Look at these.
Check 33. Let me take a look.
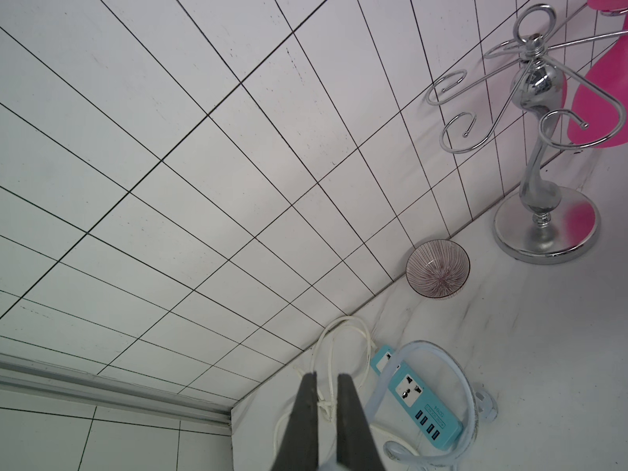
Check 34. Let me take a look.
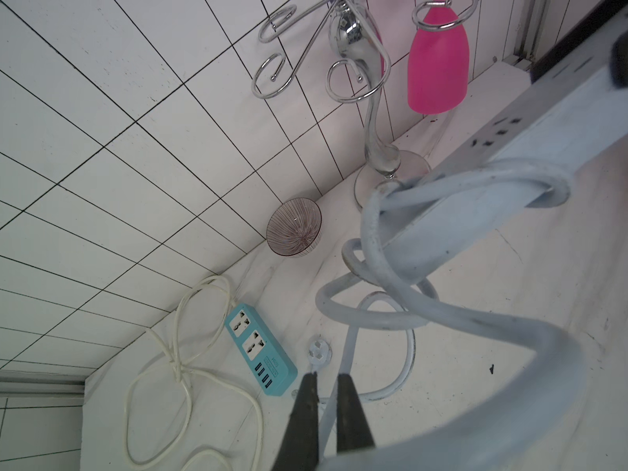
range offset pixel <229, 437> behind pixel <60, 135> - 8.4 cm
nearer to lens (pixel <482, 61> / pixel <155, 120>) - Pixel <155, 120>
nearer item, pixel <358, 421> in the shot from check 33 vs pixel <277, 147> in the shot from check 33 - Pixel <358, 421> in the shot from check 33
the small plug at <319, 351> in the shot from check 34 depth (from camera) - 41.1 cm
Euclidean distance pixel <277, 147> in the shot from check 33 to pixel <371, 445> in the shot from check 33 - 33.9 cm
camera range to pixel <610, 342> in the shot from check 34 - 29.0 cm
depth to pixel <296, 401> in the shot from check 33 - 7.9 cm
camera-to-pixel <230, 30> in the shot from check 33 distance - 27.7 cm
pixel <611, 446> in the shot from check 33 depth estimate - 29.1 cm
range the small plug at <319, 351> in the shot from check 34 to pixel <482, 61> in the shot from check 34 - 61.0 cm
